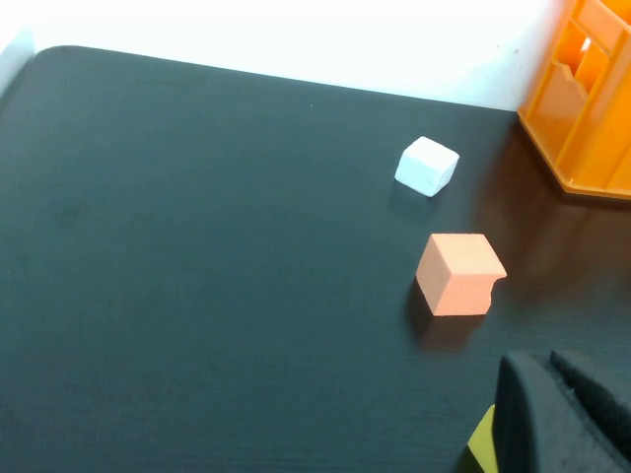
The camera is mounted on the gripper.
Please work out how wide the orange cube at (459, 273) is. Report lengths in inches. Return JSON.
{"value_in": 2.3}
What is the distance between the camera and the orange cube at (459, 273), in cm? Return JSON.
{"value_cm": 35.5}
